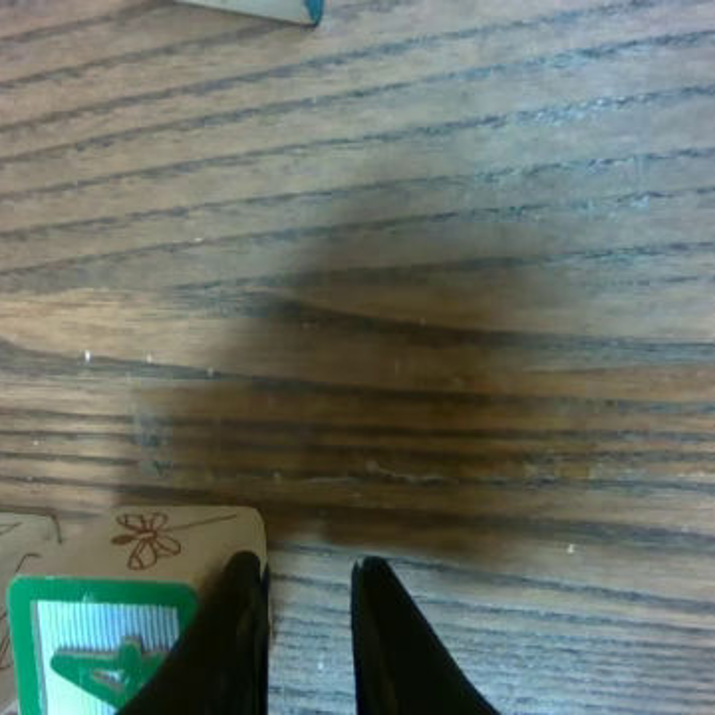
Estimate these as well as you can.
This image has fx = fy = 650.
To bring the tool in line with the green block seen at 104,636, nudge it left.
